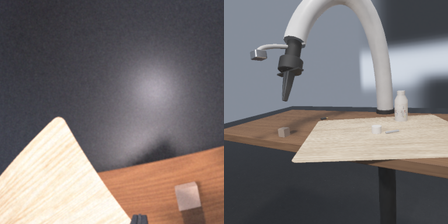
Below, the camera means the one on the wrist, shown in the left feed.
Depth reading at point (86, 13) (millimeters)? 1335 mm
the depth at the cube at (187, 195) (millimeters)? 198 mm
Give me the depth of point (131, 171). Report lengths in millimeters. 254 mm
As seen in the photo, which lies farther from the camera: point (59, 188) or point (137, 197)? point (59, 188)
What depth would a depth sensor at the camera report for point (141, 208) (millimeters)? 240 mm
